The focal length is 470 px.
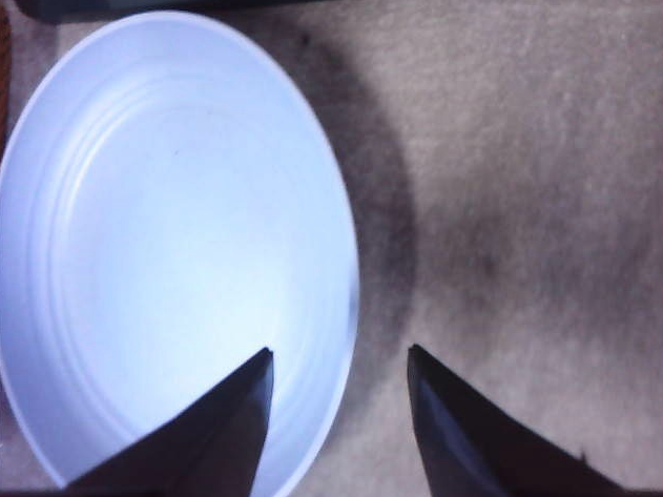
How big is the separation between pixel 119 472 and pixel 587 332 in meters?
0.122

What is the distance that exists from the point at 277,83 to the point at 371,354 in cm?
9.9

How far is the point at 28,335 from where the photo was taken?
0.762 feet

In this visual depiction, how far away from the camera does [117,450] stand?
0.210m

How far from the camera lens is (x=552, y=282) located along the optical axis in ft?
0.452

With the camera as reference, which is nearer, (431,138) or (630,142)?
(630,142)

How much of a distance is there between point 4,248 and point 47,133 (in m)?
0.059

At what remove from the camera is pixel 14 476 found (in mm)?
268

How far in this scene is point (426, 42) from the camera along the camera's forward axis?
0.508 ft

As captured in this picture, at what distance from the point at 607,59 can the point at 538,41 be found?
20 millimetres

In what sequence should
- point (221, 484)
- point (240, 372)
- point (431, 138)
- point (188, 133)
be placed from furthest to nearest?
point (188, 133) → point (431, 138) → point (240, 372) → point (221, 484)

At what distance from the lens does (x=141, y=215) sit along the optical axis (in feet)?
0.717

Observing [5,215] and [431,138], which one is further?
[5,215]

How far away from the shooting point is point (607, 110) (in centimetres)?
13.1

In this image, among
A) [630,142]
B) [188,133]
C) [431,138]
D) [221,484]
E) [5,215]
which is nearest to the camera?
[221,484]

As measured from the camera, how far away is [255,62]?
16.5 cm

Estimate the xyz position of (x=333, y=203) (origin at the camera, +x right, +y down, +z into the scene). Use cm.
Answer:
(0.1, -1.6, 16.3)

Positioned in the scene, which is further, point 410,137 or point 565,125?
point 410,137

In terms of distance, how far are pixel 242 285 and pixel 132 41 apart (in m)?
0.105

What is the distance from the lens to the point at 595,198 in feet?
0.435

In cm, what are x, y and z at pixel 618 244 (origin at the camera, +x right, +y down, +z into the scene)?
(7.9, -0.1, 13.0)

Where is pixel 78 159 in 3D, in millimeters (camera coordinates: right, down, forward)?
(-122, -43, 233)

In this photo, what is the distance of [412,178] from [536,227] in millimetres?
42
